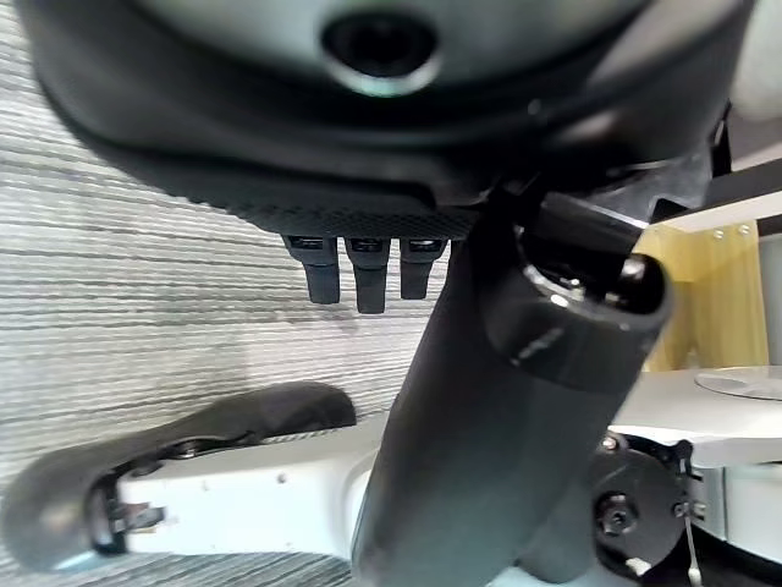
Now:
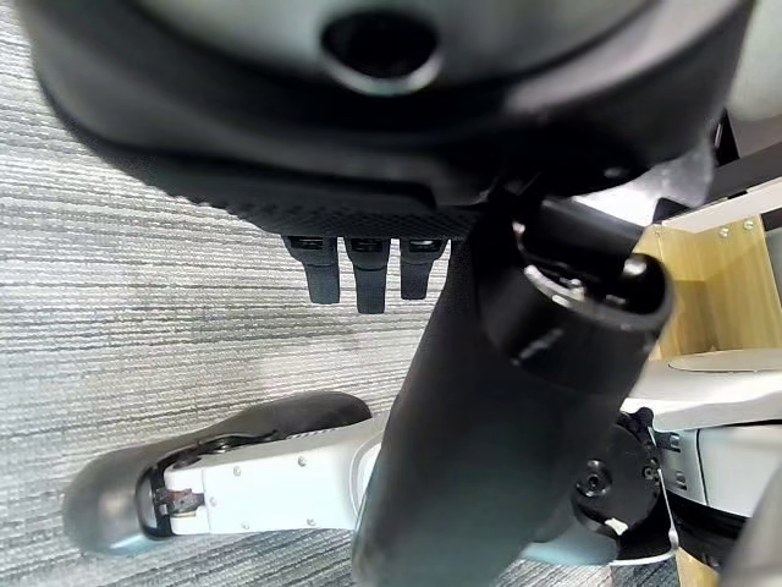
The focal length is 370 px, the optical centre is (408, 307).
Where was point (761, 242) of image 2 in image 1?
[754, 247]
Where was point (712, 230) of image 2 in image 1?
[707, 231]
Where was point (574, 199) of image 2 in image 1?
moved
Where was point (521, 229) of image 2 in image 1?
on the gripper
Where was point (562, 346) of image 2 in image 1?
on the gripper
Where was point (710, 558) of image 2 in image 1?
out of view
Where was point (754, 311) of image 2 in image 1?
[739, 316]
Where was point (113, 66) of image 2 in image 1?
on the gripper
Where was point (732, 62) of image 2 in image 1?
on the gripper
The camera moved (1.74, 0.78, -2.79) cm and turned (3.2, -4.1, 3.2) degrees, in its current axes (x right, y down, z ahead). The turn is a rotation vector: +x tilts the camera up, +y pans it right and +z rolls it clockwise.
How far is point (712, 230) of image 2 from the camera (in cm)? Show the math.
Match in image 1: (707, 231)
Lens distortion: small
Without the rotation = (707, 231) rotated by (-3.2, 4.1, -3.2) degrees = (745, 230)
Disparity in x = 745 - 712 = 33 px
Pixels from centre = 745 - 408 = 337 px
Depth = (focal length * move right - pixels from centre * move ahead) / disparity = (370 * 1.74 - 337 * (-2.79)) / 33 = (643.8 - (-940.23)) / 33 = 1584.03 / 33 = 48.0 cm
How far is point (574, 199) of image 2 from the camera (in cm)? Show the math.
Match in image 1: it moved, so can't triangulate
Depth by eye ≈ 5.6 cm
